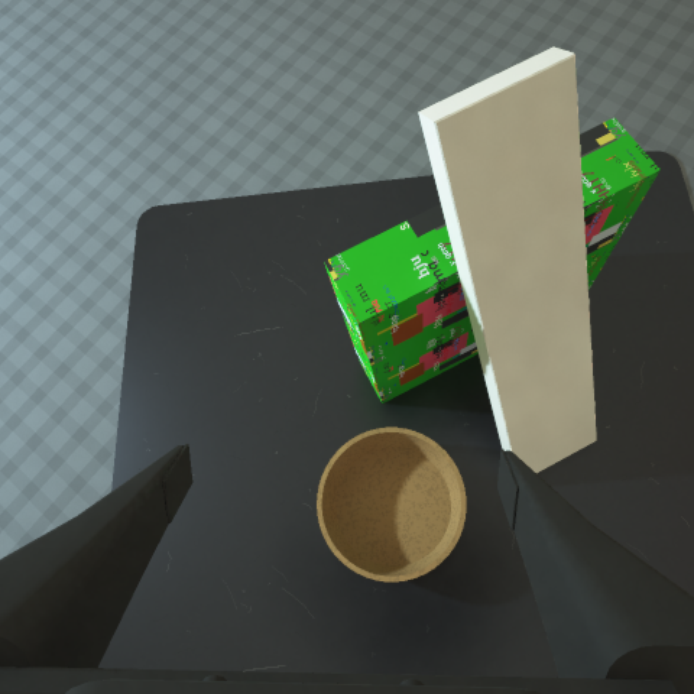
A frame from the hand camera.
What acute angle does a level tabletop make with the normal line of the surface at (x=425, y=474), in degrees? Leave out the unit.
90
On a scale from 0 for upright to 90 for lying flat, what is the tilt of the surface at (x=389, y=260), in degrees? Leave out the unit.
90
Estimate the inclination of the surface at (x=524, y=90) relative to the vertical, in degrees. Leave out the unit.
29
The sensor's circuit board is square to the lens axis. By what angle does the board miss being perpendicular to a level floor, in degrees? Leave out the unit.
68
